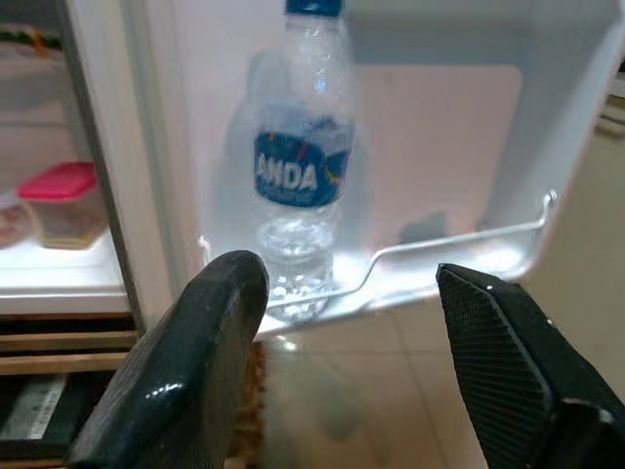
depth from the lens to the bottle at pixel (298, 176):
22.9 cm
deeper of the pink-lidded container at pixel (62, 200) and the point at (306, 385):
the point at (306, 385)
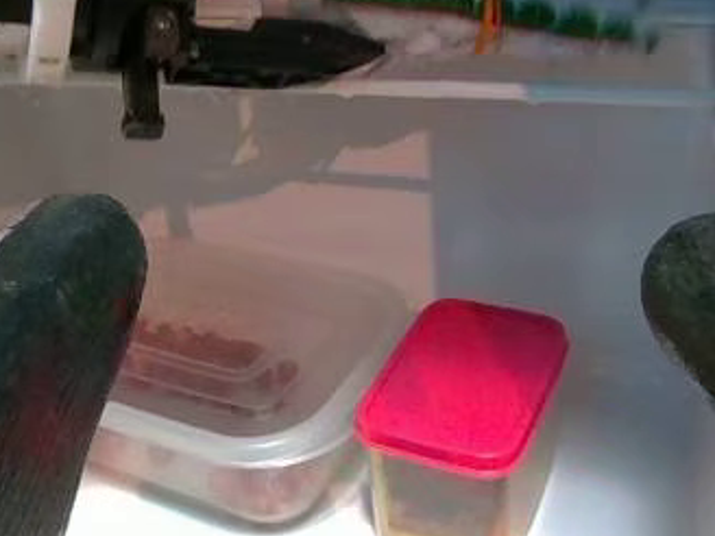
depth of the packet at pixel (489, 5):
27.4 cm
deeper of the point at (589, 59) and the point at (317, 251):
the point at (317, 251)
